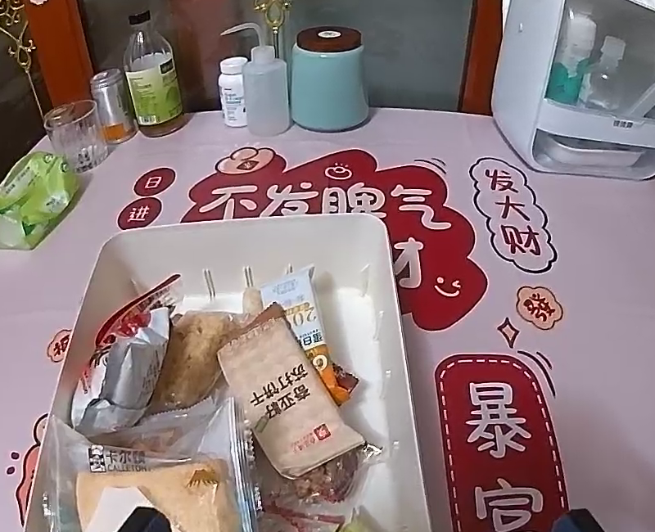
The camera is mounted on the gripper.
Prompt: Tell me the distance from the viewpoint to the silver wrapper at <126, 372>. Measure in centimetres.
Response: roughly 29.6 centimetres

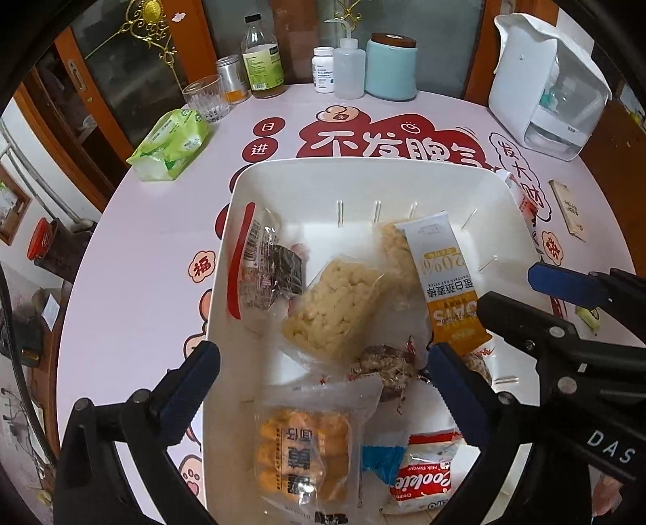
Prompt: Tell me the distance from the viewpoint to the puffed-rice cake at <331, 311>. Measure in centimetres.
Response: roughly 18.3 centimetres

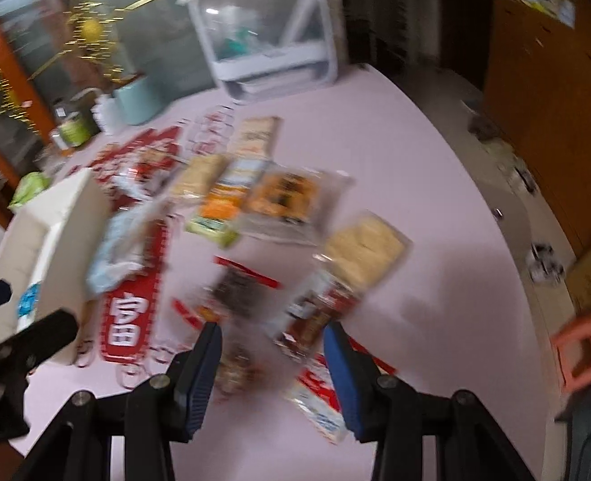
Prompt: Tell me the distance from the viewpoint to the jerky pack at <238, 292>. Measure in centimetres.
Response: roughly 25.9 centimetres

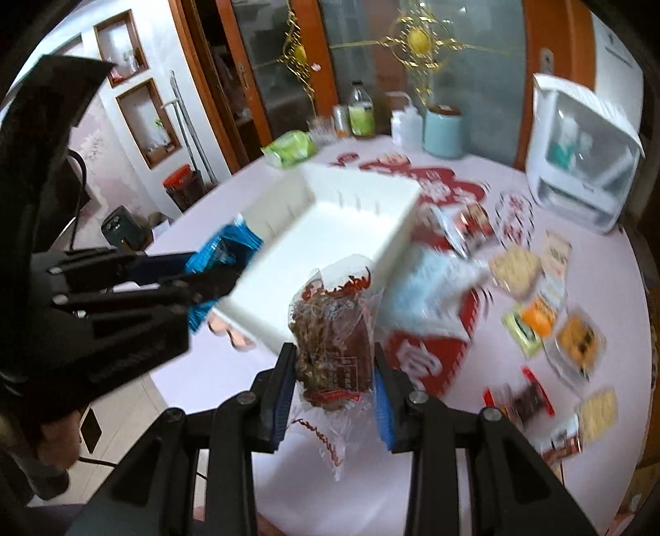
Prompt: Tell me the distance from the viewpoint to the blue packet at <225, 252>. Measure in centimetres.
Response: roughly 14.3 centimetres

